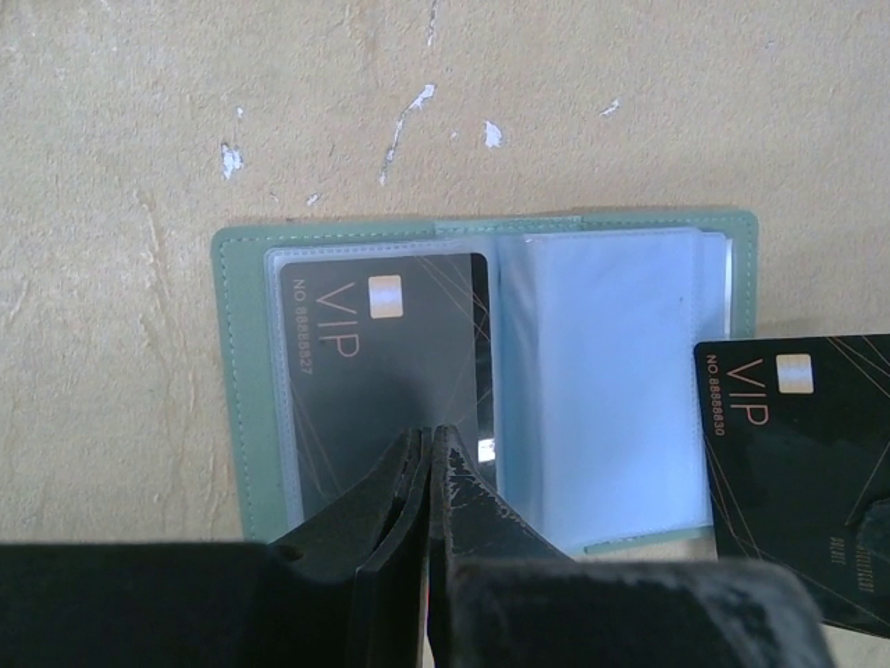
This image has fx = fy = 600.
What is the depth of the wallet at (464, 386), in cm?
17.4
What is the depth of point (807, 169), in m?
0.189
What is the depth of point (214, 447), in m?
0.165
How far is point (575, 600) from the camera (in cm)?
3.1
